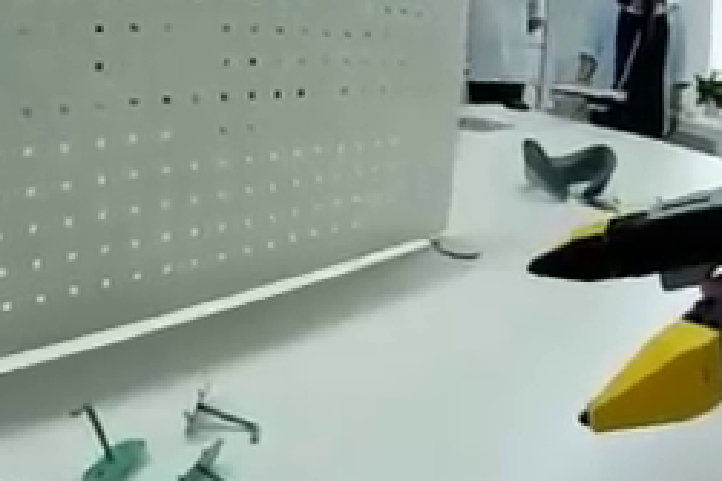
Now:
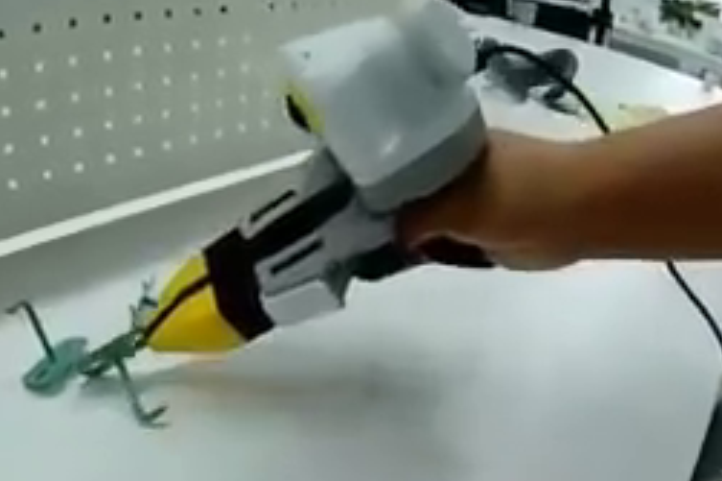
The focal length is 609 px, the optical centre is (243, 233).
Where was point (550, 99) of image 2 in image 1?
[589, 196]
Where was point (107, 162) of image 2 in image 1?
[164, 272]
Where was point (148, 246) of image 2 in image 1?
[203, 355]
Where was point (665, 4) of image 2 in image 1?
[702, 85]
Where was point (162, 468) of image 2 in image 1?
out of view
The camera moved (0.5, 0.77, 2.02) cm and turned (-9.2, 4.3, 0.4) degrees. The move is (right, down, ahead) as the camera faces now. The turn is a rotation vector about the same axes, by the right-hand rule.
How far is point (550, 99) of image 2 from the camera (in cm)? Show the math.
Same point in image 1: (589, 196)
Lens distortion: too large to triangulate
Depth by eye ≈ 88.7 cm
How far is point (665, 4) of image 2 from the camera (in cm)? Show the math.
Same point in image 1: (702, 85)
Lens distortion: too large to triangulate
Depth by eye ≈ 303.8 cm
